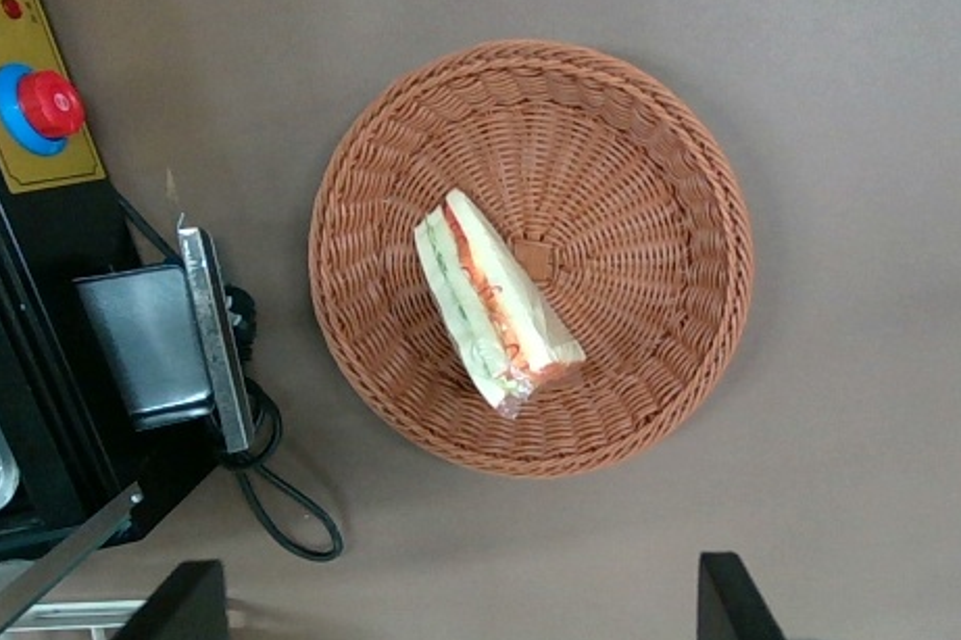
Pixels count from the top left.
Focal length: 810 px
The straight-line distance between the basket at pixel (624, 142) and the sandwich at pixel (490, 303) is 149mm.
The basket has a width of 293mm.
